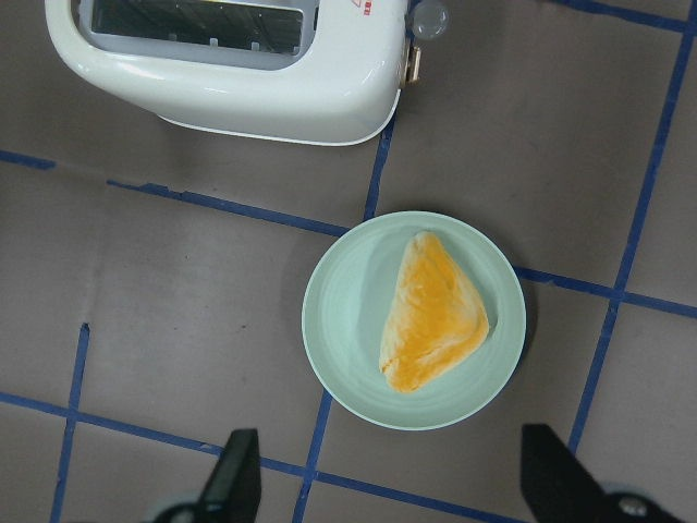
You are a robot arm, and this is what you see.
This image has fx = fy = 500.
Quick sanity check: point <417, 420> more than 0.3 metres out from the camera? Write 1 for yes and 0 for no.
1
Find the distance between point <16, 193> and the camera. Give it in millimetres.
483 millimetres
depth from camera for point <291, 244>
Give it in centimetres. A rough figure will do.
47 centimetres
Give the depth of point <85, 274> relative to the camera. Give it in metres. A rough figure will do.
0.49 metres
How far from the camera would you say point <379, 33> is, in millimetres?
297 millimetres
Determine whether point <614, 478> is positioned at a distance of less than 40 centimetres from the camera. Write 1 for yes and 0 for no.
0
